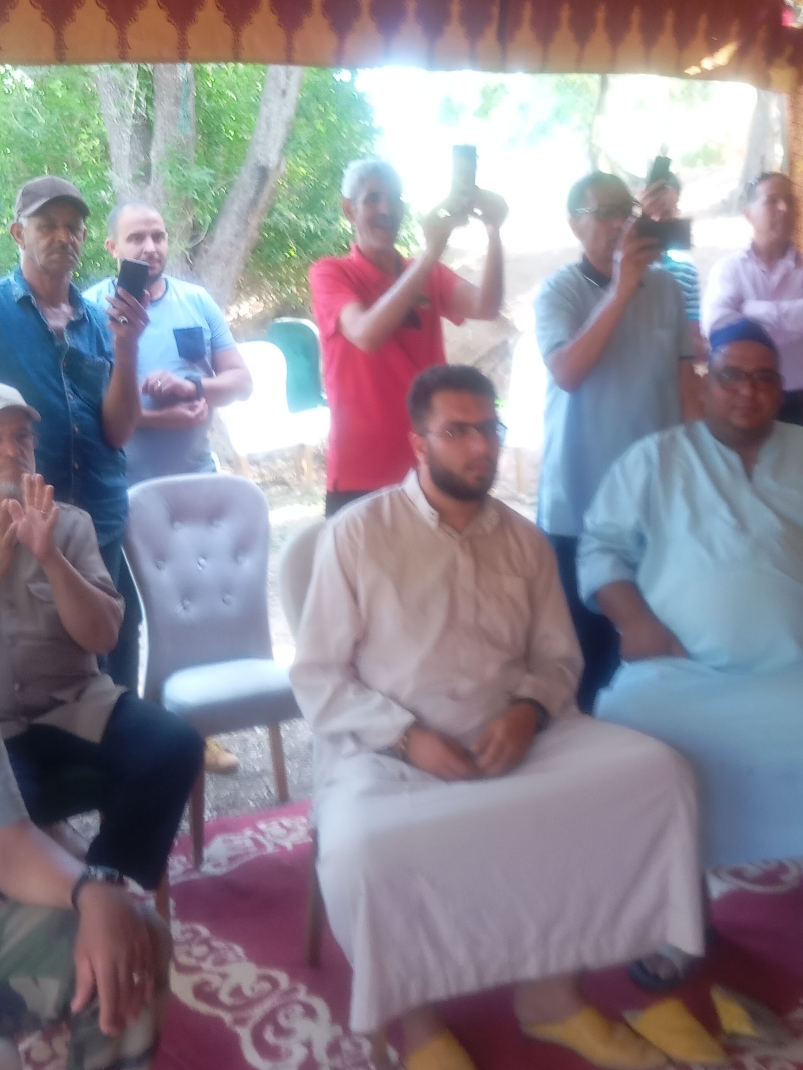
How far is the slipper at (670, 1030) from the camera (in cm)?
269.9
